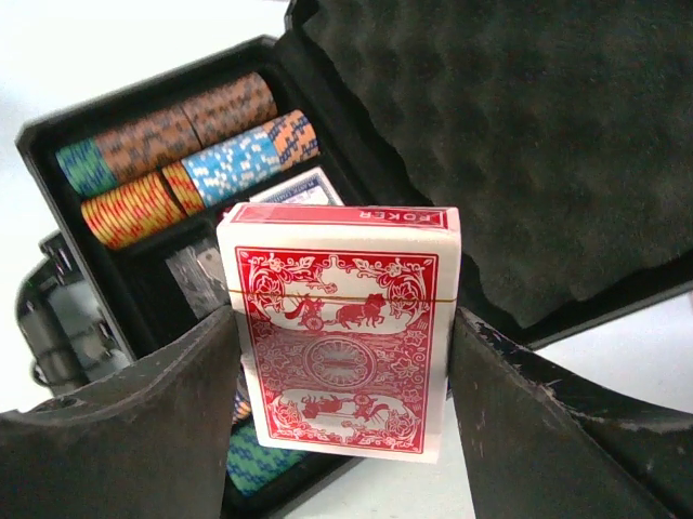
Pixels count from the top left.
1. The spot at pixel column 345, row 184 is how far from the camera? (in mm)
Approximately 373 millimeters.
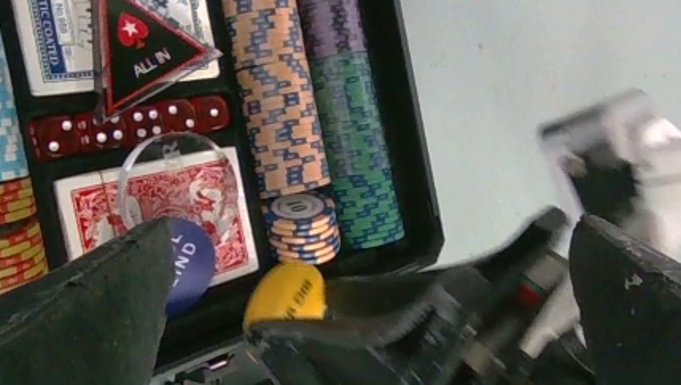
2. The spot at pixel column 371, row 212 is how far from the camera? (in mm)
Approximately 383 millimeters.
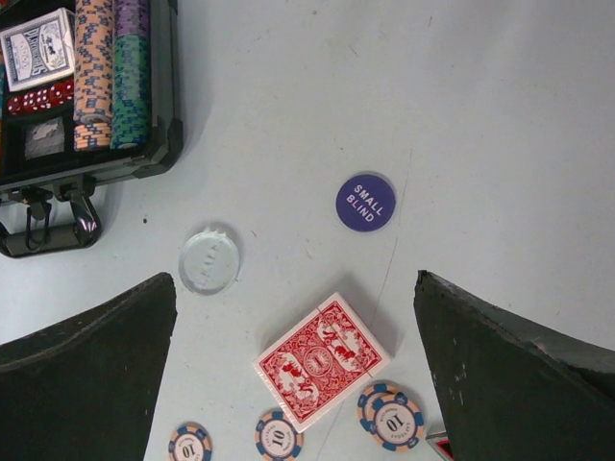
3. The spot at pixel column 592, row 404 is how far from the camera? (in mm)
Approximately 61 millimeters.
